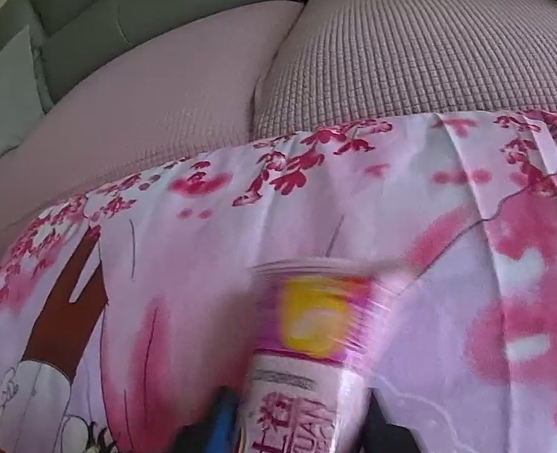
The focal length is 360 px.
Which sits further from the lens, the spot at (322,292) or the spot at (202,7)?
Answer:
spot at (202,7)
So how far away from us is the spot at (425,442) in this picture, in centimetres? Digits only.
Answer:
9.9
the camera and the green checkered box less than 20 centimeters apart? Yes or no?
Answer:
No green checkered box in view
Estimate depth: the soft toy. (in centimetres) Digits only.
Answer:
Not in this picture
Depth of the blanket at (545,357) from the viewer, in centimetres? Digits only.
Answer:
9.9
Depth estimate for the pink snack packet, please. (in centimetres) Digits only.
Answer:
9.4
